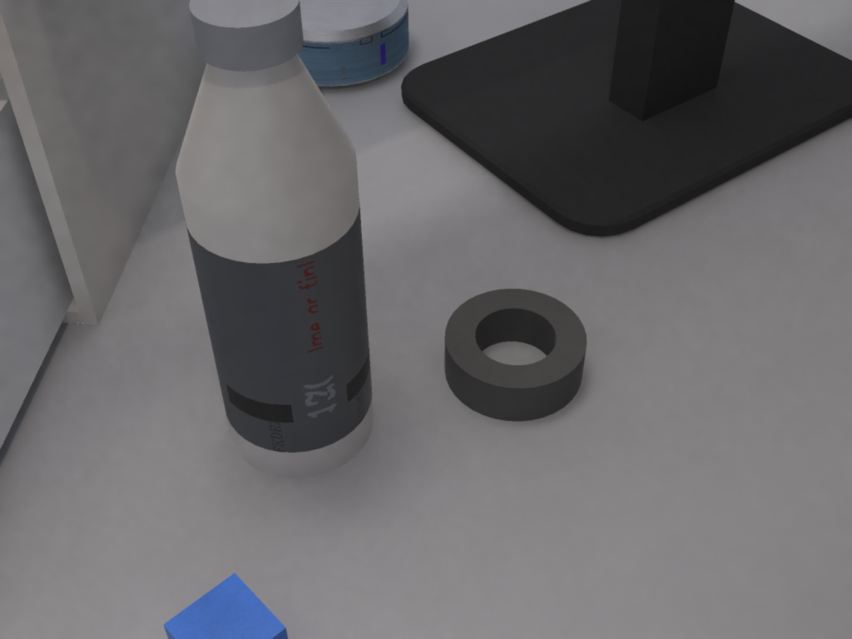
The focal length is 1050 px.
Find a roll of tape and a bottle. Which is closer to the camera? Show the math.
Roll of tape: pixel (507, 382), depth ≈ 39.8 cm
Bottle: pixel (276, 242), depth ≈ 31.2 cm
Comparison: 31.2 < 39.8
Closer: bottle
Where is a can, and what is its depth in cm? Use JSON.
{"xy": [353, 40], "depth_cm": 56.2}
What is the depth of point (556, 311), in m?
0.426
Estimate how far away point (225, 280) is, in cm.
32.7
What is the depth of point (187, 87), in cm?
55.5
